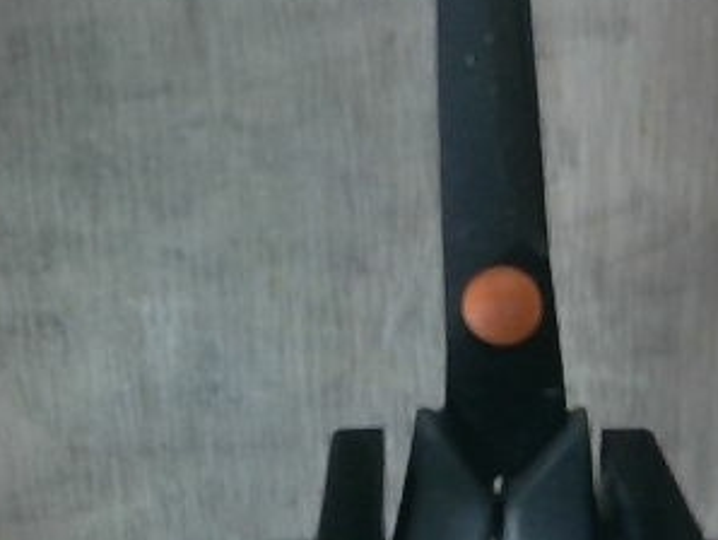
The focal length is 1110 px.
The scissors at 490,191 lies at roughly 14 cm from the camera.
The camera is separated from the point at 408,379 by 19 cm.
The depth of the point at 116,261 is 20 cm.
Between the point at 34,461 and the point at 586,444, the greater distance from the camera belongs to the point at 34,461.
The camera sees the point at 242,191 at a depth of 19 cm.
In this image, the depth of the point at 610,285 is roughly 18 cm.
